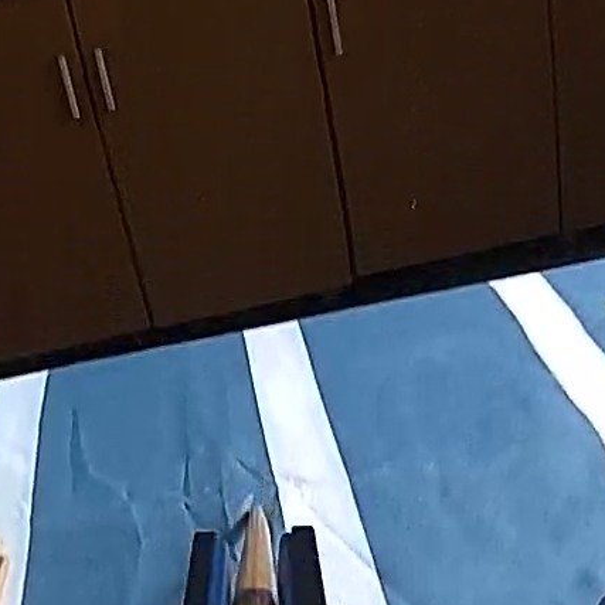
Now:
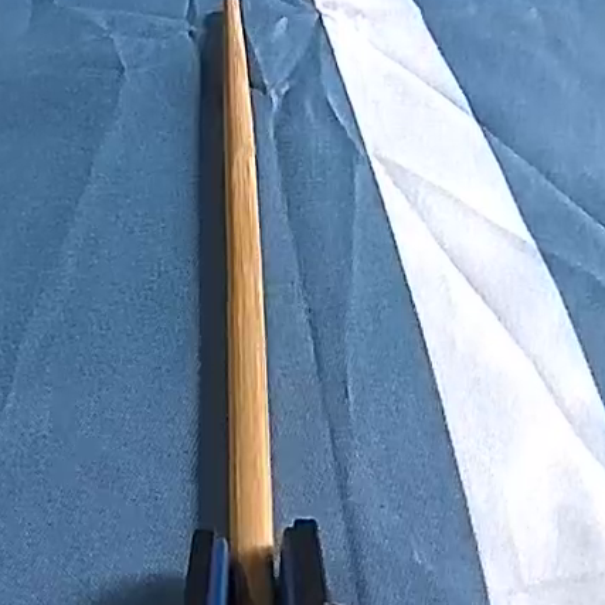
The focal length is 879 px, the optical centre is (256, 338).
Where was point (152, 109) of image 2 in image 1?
[160, 574]
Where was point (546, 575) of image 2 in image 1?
out of view
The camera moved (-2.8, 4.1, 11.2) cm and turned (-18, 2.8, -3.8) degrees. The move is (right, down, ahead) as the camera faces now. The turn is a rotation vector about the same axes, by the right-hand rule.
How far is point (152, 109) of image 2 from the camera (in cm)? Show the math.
In image 1: (160, 574)
Lens distortion: too large to triangulate
Estimated depth ≈ 21.6 cm
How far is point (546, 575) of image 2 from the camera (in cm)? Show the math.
In image 1: out of view, so can't triangulate
Estimated depth ≈ 12.8 cm
